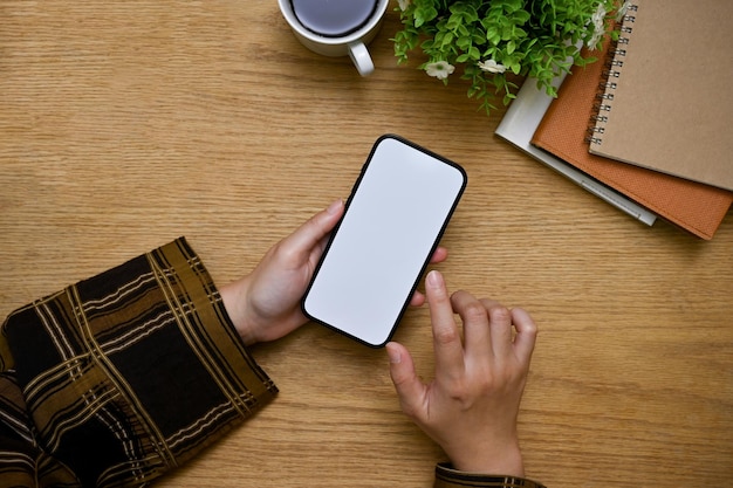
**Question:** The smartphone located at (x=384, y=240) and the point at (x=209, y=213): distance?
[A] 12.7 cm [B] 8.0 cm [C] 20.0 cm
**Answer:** A

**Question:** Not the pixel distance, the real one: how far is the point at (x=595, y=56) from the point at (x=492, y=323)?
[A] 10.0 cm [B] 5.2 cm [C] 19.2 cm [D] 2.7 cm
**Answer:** C

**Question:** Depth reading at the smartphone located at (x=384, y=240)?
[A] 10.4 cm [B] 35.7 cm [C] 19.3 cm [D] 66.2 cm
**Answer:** D

